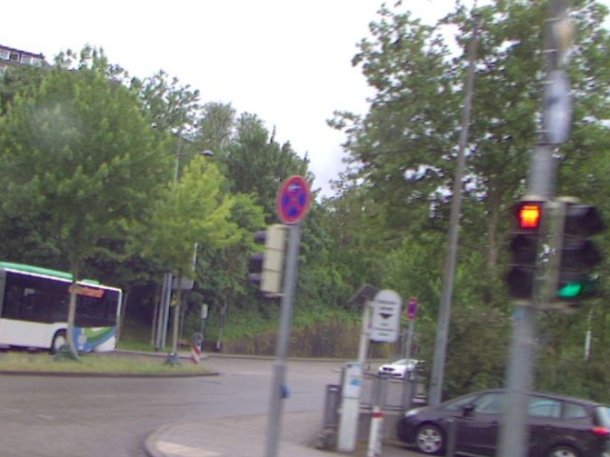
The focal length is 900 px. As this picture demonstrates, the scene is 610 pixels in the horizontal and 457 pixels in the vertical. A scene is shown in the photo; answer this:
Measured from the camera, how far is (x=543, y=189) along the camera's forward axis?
26.9ft

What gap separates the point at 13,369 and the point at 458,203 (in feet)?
39.1

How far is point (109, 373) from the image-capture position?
25178mm

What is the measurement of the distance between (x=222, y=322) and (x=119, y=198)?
4273 cm

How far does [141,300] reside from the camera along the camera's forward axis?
6805 cm

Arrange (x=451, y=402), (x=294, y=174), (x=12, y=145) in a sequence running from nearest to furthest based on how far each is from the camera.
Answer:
(x=294, y=174) → (x=451, y=402) → (x=12, y=145)

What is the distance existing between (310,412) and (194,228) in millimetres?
10892

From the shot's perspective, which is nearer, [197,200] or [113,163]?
[113,163]

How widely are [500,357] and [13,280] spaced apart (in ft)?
55.0

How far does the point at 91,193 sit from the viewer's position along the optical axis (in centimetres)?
2419

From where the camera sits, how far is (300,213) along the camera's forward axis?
1156 centimetres

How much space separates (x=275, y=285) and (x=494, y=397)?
423 inches

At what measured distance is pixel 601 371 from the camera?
3896 centimetres

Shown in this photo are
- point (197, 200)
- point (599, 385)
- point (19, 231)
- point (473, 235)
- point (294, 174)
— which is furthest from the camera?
point (19, 231)

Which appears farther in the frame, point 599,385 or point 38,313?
point 599,385

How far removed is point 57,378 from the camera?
22.7m

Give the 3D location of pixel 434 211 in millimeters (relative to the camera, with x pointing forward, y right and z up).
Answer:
(27583, 3730, 419)

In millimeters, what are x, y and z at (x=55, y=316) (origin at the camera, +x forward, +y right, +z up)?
(33056, -9470, -3135)

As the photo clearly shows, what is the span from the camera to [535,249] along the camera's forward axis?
25.6 ft

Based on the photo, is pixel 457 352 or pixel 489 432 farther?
pixel 457 352

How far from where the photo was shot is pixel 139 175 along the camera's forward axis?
27013mm

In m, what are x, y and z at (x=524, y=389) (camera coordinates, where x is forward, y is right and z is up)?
(7.88, 1.86, -1.33)

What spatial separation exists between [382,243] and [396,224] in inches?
91.3
